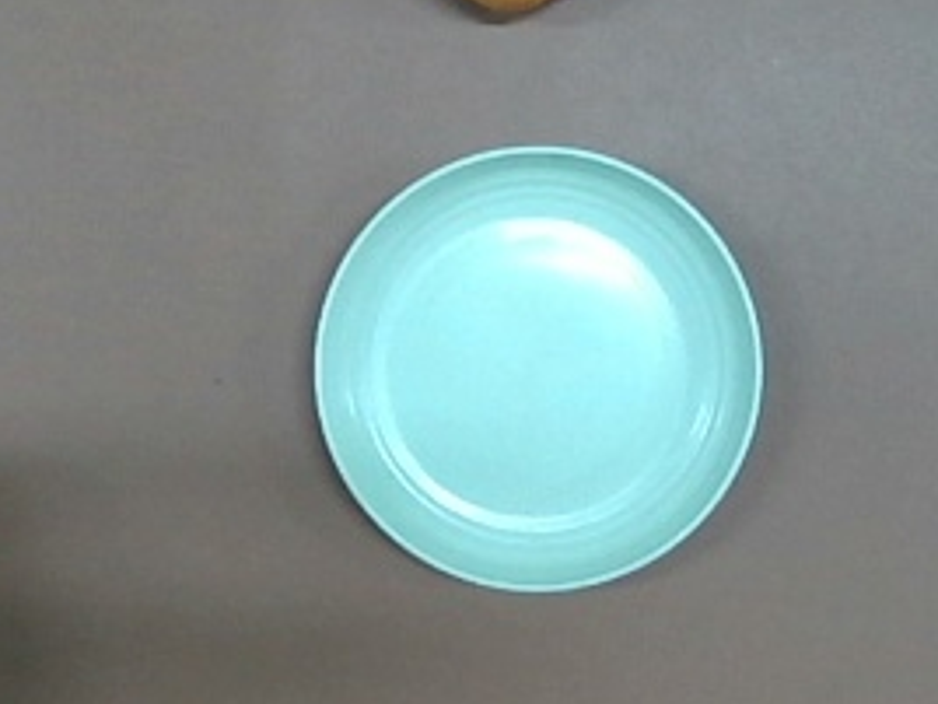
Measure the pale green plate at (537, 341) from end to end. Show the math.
Physical size ~ 19.8 cm
Edges: (316, 369), (761, 369)
Size in pixels = 761 - 316 = 445 px
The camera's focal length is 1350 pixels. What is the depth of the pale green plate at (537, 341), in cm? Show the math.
Depth = focal length * physical size / size in pixels = 1350 * 19.8 / 445 = 60.1 cm
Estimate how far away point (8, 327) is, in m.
0.630
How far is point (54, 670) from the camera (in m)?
0.648
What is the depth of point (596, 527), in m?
0.621
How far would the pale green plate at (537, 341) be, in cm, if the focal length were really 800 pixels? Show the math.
Depth = focal length * physical size / size in pixels = 800 * 19.8 / 445 = 35.6 cm
